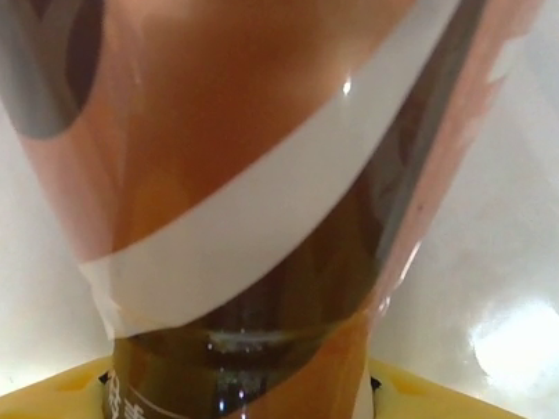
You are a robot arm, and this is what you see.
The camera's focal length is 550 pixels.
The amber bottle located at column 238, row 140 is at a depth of 5.4 cm.
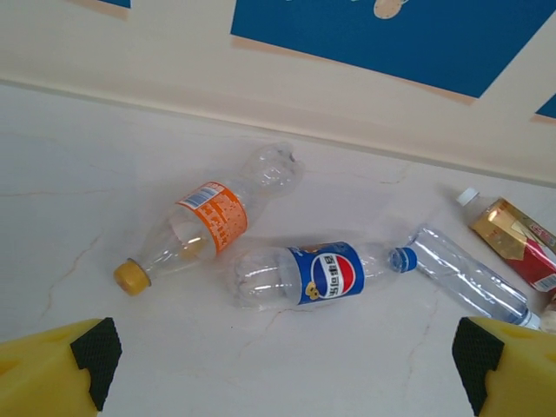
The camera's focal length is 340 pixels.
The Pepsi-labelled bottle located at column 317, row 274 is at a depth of 34.8 cm.
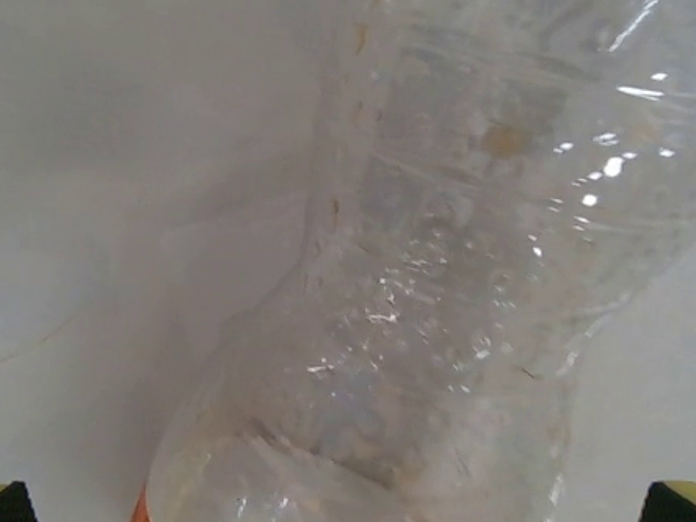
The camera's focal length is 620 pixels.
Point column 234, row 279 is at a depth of 15.1 cm.
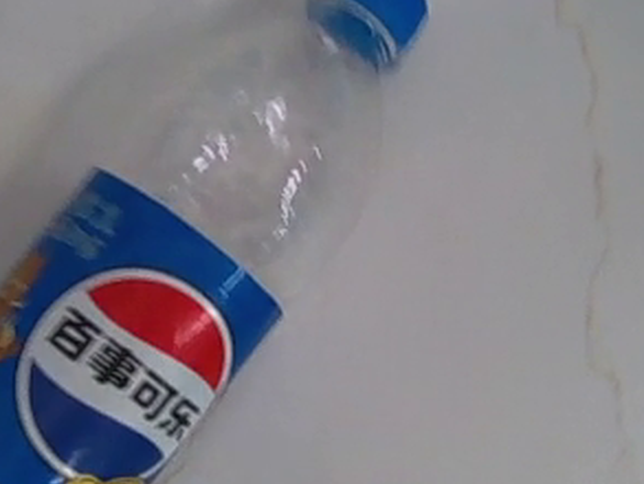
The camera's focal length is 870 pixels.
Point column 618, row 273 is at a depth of 26.3 cm.
